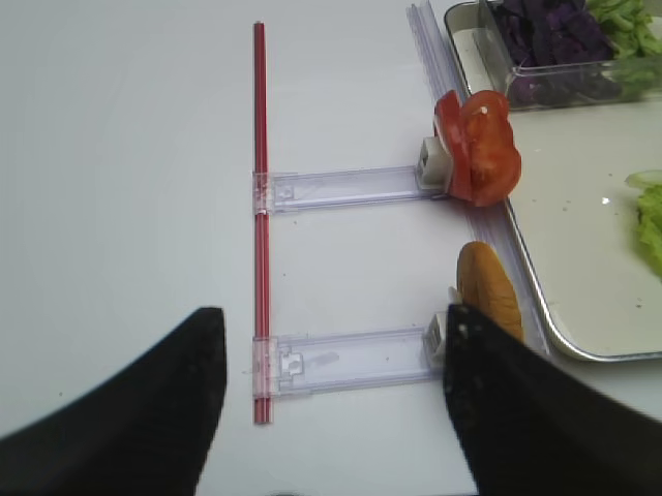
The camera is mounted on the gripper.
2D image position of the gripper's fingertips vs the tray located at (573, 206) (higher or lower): Lower
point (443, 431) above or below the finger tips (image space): Below
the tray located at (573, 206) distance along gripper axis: 11 in
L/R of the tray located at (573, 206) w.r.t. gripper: Right
